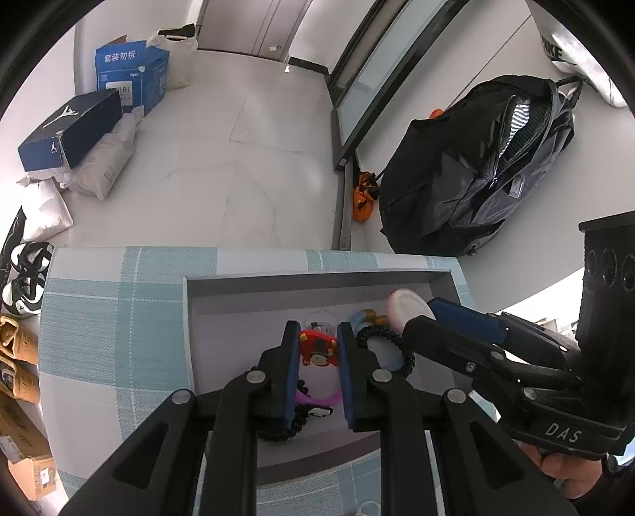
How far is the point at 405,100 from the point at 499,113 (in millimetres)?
594

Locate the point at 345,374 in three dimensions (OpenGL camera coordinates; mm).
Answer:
(10, -38, -83)

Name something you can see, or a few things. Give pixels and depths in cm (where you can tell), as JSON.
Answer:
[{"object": "grey shallow box", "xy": [317, 284], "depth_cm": 13.7}, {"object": "checked cloth", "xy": [118, 337], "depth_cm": 11.5}, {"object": "red cartoon charm", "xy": [317, 351], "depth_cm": 10.8}, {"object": "badge", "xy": [404, 307], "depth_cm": 12.4}, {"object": "black beaded bracelet", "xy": [391, 349]}, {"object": "black backpack", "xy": [495, 167], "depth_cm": 24.3}]

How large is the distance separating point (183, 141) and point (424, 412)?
3.343ft

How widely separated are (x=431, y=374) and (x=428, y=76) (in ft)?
2.674

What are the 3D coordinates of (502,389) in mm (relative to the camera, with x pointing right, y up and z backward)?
(71, -46, -65)

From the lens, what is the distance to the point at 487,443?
0.043m

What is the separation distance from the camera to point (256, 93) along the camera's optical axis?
107.5 centimetres

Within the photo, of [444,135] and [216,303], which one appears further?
[444,135]

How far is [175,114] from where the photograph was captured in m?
0.779

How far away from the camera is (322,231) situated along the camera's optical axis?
2.603ft

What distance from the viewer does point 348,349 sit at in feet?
0.305

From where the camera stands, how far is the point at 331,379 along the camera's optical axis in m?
0.158

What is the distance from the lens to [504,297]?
35.9cm

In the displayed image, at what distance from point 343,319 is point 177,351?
0.395ft

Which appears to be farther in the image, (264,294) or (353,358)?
(264,294)

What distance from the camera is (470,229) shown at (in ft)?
1.178

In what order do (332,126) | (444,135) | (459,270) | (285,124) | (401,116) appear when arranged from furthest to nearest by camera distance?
1. (332,126)
2. (285,124)
3. (401,116)
4. (444,135)
5. (459,270)
